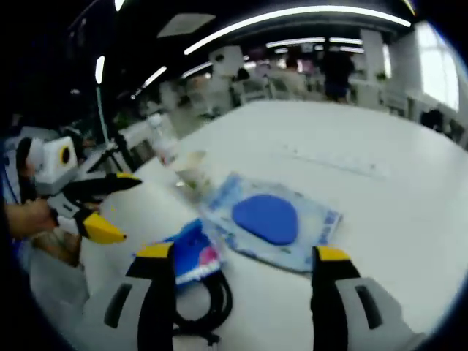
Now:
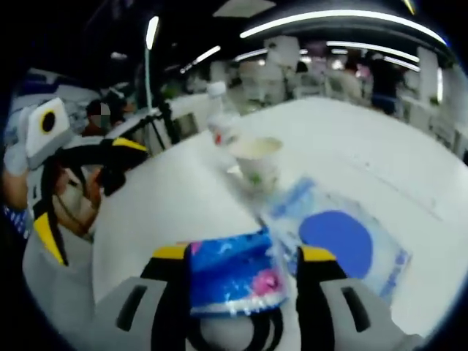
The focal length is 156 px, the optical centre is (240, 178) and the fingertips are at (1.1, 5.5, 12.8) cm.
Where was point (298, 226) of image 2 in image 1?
[231, 212]
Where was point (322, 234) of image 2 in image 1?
[251, 214]
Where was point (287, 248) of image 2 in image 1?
[224, 230]
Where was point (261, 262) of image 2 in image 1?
[203, 242]
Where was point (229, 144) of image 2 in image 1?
[172, 162]
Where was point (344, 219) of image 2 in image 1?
[268, 199]
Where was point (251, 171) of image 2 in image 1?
[187, 180]
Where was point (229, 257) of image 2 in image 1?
[176, 242]
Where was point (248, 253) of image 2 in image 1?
[189, 236]
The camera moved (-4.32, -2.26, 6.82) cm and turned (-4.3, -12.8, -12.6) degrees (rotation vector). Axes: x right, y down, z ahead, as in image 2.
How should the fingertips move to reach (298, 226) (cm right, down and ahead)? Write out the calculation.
Same point in image 1: (231, 212)
Lens distortion: too large to triangulate
Depth ≈ 18.3 cm
Right of the camera ≈ 7.5 cm
Down from the camera ≈ 6.1 cm
From the fingertips = (right, down, depth) − fingertips = (7.5, 6.1, 18.3) − (1.1, 5.5, 12.8) = (6.4, 0.6, 5.5) cm
Between the fingers? no
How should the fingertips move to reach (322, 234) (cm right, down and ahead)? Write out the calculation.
Same point in image 1: (251, 214)
Lens distortion: too large to triangulate
Depth ≈ 16.1 cm
Right of the camera ≈ 9.9 cm
Down from the camera ≈ 6.8 cm
From the fingertips = (right, down, depth) − fingertips = (9.9, 6.8, 16.1) − (1.1, 5.5, 12.8) = (8.8, 1.3, 3.3) cm
Between the fingers? no
